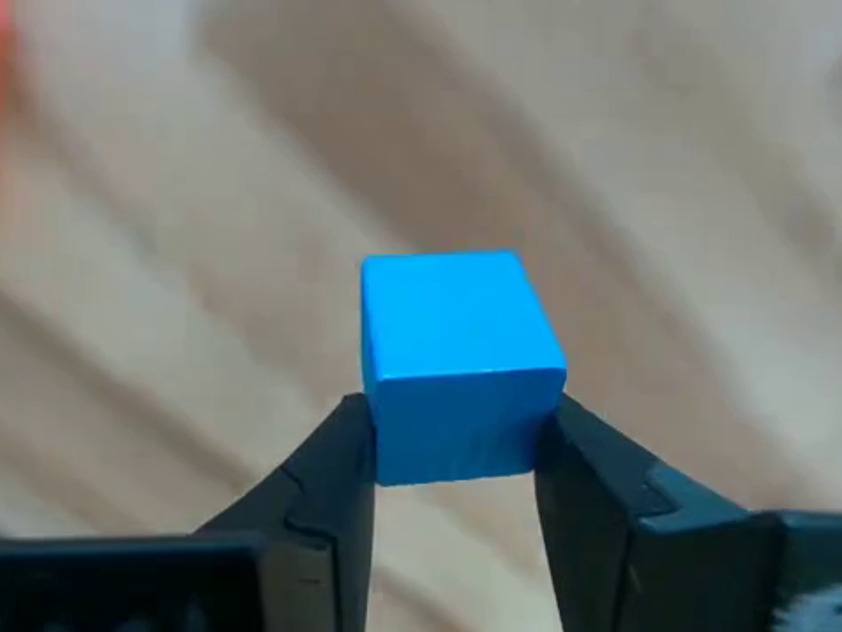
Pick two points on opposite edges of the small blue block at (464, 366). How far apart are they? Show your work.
Real size ≈ 4.0 cm
Edges: (460, 252), (468, 480)
Size in pixels = √((468 - 460)² + (480 - 252)²) = 228 px
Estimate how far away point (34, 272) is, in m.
0.157
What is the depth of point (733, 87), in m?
0.128
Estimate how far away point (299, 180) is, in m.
0.142
